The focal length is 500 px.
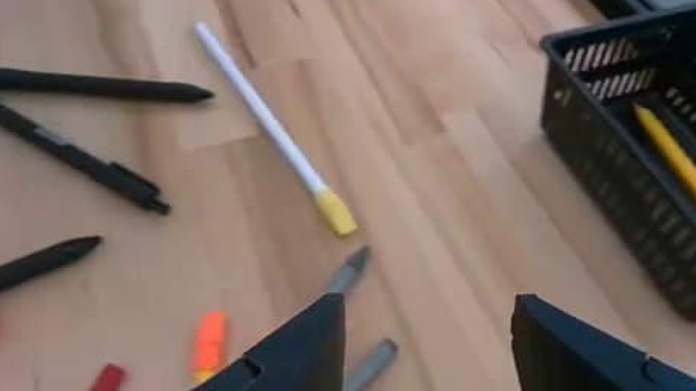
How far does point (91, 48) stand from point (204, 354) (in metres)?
0.21

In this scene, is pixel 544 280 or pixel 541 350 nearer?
pixel 541 350

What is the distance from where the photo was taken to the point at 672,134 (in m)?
0.28

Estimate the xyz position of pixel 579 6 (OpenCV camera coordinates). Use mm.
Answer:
(165, -134, 351)

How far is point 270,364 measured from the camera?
7.2 centimetres

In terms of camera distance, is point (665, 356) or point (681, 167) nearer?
point (665, 356)

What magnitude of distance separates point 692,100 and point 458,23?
150 mm

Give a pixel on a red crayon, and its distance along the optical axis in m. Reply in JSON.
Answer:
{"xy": [99, 388], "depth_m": 0.190}

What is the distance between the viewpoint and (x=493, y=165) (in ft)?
0.86

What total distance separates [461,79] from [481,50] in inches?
1.30

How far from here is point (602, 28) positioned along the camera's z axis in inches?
9.67

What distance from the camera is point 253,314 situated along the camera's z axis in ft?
0.70

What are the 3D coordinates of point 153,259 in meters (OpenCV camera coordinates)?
(-0.086, 0.029, 0.228)

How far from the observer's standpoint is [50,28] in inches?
12.55

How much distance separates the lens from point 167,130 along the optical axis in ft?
0.90

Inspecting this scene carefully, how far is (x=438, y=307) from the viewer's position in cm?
21.5

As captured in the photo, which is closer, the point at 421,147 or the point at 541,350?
the point at 541,350

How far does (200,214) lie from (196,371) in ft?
0.25
